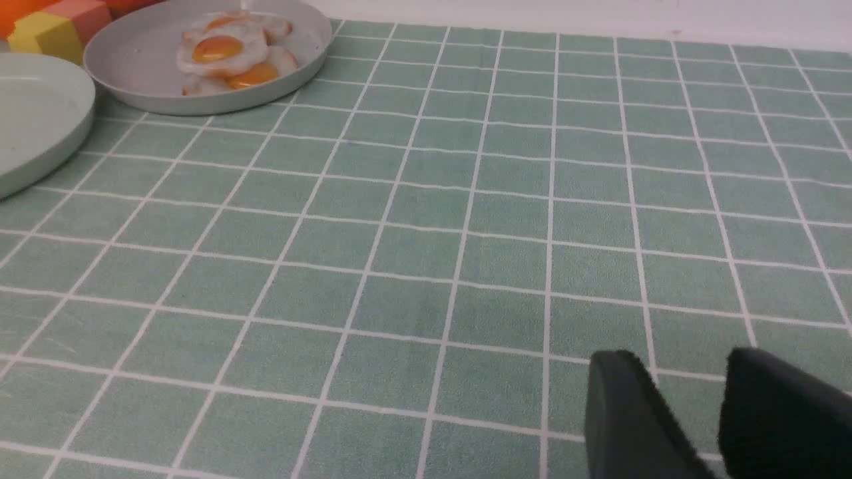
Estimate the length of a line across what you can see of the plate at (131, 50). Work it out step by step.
True size ≈ 18.3 cm
Opposite edges: (84, 57), (325, 57)
Apparent size = 325 − 84 = 241 px
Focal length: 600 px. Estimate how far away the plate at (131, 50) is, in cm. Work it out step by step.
Depth = focal length × true size ÷ apparent size = 600 × 18.3 ÷ 241 = 45.6 cm
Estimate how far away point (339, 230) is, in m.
0.345
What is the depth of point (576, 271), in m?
0.322
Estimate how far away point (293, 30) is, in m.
0.523
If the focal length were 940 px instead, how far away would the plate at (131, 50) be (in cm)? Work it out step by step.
Depth = focal length × true size ÷ apparent size = 940 × 18.3 ÷ 241 = 71.4 cm
